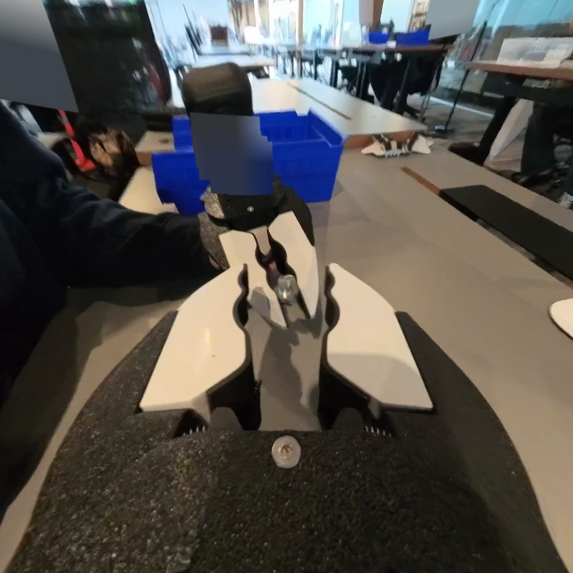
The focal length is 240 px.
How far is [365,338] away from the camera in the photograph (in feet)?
0.260

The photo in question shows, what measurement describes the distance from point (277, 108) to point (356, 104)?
0.297m

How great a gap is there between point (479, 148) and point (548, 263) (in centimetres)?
227.7

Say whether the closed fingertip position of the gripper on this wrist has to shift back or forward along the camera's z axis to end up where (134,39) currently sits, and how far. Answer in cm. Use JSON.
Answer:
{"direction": "forward", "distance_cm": 89.0}

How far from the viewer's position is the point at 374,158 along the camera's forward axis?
1.903ft

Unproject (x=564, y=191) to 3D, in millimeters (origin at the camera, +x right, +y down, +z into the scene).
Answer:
(1817, -619, 1570)

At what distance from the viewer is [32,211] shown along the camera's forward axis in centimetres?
25.4

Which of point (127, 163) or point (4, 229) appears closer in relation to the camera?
point (4, 229)

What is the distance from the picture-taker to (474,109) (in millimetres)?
3877

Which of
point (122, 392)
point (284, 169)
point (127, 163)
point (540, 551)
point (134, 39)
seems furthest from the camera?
point (134, 39)

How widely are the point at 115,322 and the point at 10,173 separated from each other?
17.9 cm

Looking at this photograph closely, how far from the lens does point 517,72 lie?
132.4 cm

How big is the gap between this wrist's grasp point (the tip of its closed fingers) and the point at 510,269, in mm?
325

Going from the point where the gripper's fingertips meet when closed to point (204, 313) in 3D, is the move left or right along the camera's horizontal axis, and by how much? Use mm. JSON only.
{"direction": "left", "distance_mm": 31}

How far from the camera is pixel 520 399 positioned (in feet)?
0.641

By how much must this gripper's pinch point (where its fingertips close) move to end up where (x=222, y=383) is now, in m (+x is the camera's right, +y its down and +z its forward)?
(-0.017, 0.037, -0.077)

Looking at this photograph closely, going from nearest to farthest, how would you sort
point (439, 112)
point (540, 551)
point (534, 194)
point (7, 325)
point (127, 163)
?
point (540, 551), point (7, 325), point (534, 194), point (127, 163), point (439, 112)

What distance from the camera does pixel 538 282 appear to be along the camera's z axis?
0.938ft

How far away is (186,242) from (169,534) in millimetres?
267

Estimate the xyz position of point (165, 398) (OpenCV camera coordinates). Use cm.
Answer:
(-3.1, 2.9, 6.2)

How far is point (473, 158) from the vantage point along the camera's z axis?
77.87 inches

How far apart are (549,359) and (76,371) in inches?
17.00

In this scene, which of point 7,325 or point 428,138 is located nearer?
point 7,325

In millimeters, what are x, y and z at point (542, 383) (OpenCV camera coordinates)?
(217, 83, 204)

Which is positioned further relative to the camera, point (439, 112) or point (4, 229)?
point (439, 112)

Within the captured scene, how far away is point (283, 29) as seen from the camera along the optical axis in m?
4.851

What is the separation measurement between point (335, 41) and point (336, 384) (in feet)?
20.764
